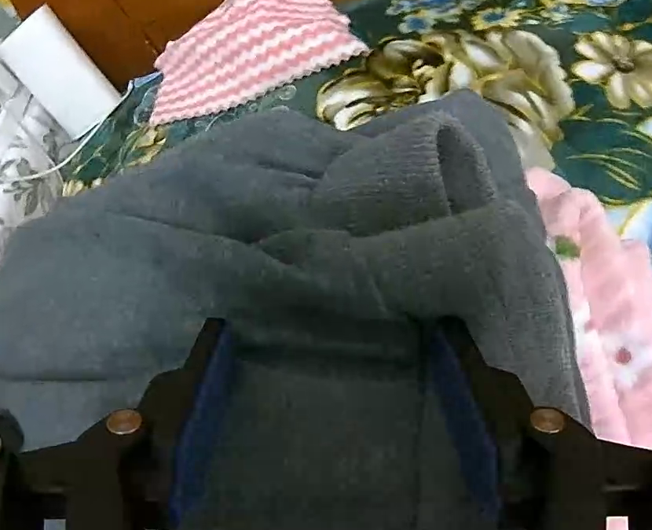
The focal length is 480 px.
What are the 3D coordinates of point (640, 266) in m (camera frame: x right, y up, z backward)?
(0.146, -0.005, -0.191)

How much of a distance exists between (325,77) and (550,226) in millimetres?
285

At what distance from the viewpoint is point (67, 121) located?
489 millimetres

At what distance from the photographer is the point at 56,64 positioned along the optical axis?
440 millimetres

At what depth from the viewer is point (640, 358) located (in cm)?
17.1

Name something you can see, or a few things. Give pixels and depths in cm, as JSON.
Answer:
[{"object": "pink flowered garment", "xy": [609, 296], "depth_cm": 18.3}]

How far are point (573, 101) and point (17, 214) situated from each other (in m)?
0.521

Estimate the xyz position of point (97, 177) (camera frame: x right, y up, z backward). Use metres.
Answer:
(-0.240, 0.086, -0.458)

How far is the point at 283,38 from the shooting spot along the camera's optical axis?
412 mm

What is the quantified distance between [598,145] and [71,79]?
52.5 centimetres

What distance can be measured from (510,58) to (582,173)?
0.128m

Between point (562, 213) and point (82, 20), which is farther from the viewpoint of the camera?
point (82, 20)

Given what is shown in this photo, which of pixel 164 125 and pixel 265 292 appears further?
pixel 164 125

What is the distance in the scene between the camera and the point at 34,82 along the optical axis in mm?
444

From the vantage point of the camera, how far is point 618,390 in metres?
0.167

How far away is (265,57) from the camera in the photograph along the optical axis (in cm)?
41.9

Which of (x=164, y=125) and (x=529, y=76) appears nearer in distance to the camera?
(x=529, y=76)

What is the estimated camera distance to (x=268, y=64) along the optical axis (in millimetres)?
421
